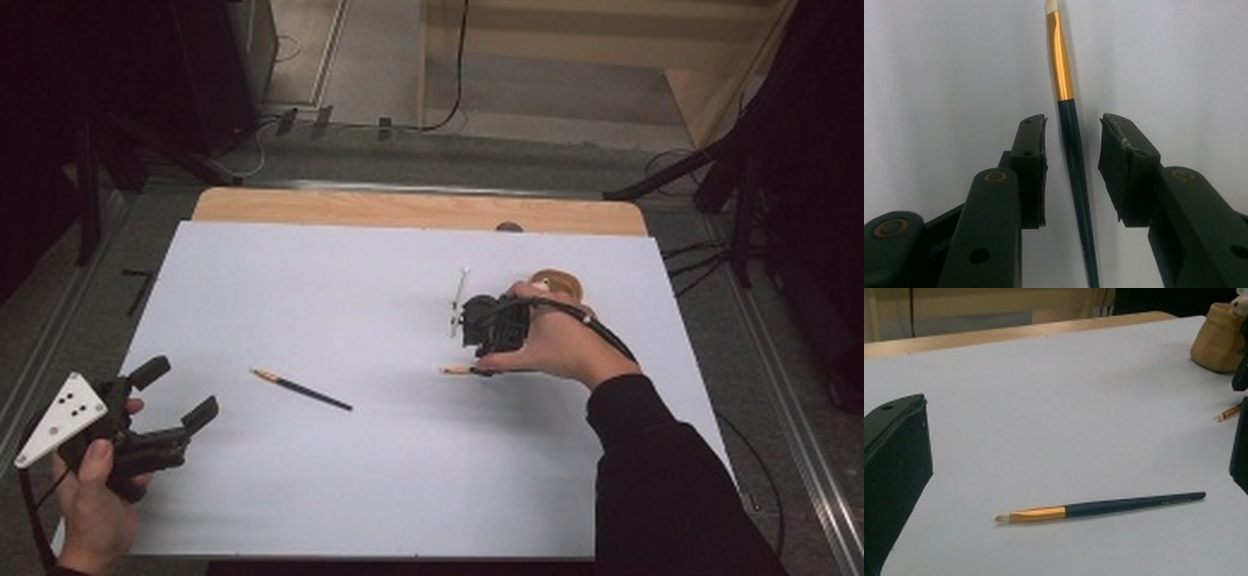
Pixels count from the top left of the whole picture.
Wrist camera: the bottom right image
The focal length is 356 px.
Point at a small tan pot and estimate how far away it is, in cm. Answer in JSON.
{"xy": [1217, 339], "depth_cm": 46.0}
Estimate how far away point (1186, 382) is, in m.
0.44
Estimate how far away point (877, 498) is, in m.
0.07
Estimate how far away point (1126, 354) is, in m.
0.50
